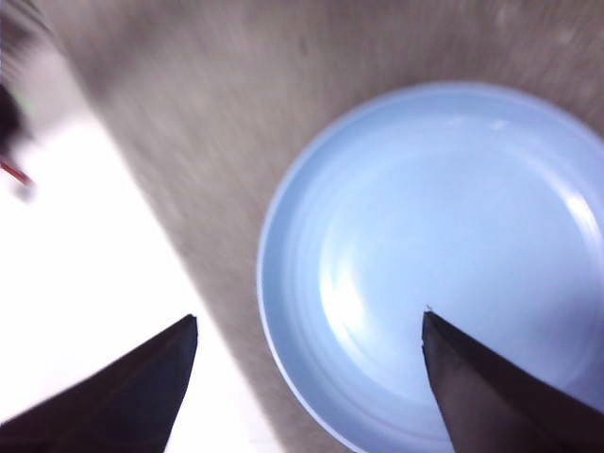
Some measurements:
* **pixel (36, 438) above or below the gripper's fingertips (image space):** below
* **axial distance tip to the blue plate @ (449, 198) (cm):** 12.1
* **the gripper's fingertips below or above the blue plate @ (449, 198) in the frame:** below
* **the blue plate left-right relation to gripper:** right
